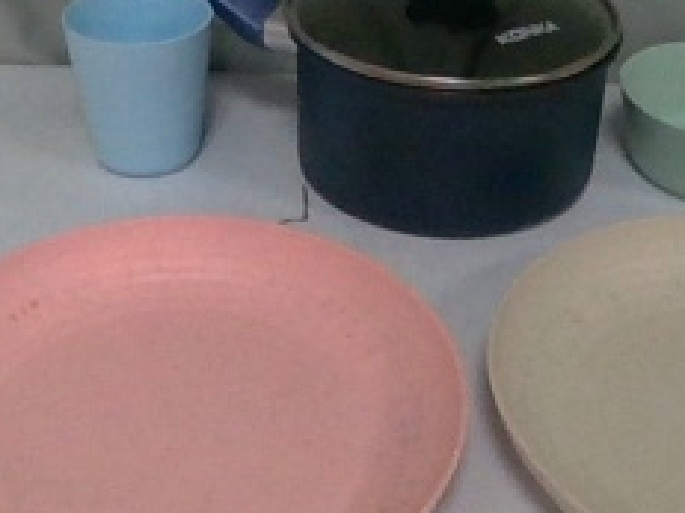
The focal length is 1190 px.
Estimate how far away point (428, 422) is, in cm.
44.6
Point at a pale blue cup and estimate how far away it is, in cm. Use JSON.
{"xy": [134, 37], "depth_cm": 63.5}
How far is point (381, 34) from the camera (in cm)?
56.9
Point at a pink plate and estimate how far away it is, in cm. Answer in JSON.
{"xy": [214, 407], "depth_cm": 46.9}
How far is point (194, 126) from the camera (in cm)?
62.7
